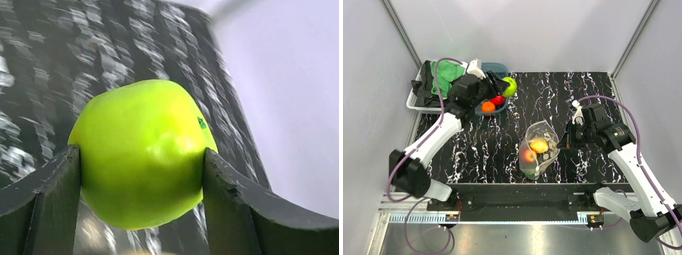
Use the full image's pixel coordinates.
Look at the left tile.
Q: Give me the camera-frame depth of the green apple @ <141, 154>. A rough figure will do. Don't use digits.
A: Thirteen centimetres
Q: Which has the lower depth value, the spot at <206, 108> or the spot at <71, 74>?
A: The spot at <71, 74>
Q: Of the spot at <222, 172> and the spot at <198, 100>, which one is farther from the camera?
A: The spot at <198, 100>
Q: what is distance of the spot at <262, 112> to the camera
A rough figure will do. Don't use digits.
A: Eighty-two centimetres
